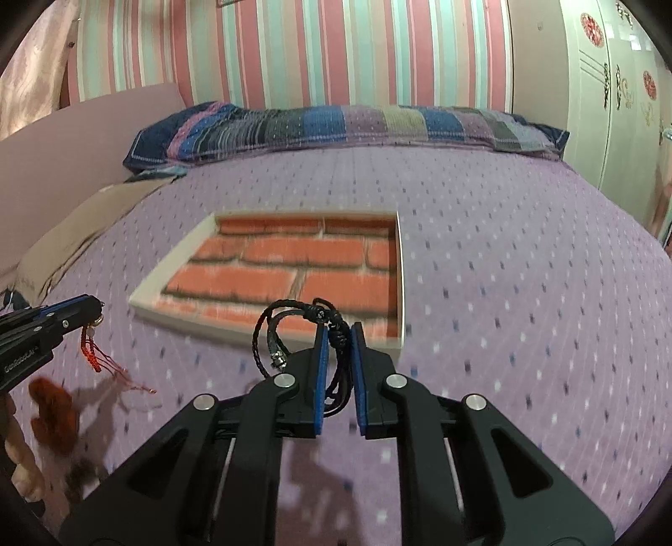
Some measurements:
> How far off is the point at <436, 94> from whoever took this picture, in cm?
127.8 cm
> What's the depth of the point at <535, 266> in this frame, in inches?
12.3 in
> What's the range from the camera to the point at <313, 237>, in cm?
40.6 cm
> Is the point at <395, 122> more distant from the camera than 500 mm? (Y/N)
Y
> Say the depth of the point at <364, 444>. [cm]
16.4 cm
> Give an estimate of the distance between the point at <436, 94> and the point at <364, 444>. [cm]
176.5 cm
